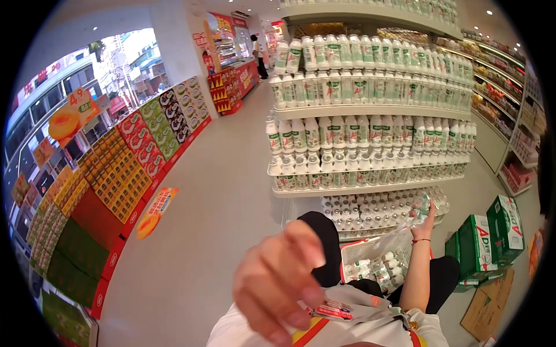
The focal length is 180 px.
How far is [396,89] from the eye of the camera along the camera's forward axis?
0.432 m

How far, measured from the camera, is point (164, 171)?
1942 millimetres

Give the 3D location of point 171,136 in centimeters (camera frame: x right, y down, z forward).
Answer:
(-142.5, -49.9, 203.0)

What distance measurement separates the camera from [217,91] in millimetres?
2641

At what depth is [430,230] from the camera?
35.4 centimetres

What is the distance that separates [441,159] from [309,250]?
0.846 metres

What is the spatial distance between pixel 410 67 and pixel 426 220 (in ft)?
1.597

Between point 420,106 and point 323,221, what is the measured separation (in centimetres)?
55.9

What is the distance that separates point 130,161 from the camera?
1.410 metres

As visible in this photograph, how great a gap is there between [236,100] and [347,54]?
2.985 meters

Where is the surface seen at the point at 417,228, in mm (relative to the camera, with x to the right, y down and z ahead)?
(405, 160, 386)

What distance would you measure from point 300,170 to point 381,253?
2.188 ft

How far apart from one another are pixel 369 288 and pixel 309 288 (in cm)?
52.1

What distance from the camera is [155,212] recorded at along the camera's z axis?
1500 mm

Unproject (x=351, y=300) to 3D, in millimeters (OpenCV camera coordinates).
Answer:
(158, 275, 290)

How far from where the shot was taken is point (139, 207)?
58.90 inches

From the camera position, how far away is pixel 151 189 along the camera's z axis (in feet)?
5.593

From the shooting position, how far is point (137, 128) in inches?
57.93
